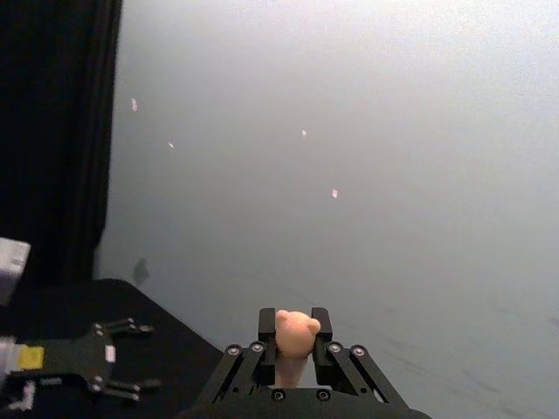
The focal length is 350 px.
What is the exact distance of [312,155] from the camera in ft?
1.85

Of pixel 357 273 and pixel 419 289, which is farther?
pixel 357 273

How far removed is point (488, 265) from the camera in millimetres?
411

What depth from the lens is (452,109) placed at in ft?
1.42

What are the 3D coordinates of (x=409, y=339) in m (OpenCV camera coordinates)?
(0.181, 0.178, 0.469)

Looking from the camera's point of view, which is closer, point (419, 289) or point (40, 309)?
point (419, 289)

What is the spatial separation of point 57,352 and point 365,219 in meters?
0.42

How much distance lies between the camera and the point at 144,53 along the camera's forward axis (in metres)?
0.85

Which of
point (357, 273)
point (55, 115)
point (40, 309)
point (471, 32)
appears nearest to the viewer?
point (471, 32)

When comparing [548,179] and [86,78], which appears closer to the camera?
[548,179]

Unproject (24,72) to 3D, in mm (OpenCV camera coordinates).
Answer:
(-611, -333, 822)

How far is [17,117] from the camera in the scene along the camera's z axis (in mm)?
832

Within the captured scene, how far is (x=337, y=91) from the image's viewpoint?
20.98 inches

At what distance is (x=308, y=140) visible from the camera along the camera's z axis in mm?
567

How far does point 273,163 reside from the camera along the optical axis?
0.61 meters

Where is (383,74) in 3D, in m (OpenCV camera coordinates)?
(0.152, -0.193, 0.487)

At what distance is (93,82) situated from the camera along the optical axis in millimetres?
901

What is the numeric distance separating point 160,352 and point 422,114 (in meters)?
0.60

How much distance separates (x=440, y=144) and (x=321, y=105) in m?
0.20

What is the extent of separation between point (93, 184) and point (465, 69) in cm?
89.6

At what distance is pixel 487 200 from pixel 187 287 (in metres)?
0.60

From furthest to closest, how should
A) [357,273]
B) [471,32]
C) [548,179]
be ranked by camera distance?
1. [357,273]
2. [471,32]
3. [548,179]

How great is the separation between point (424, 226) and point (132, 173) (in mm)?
726
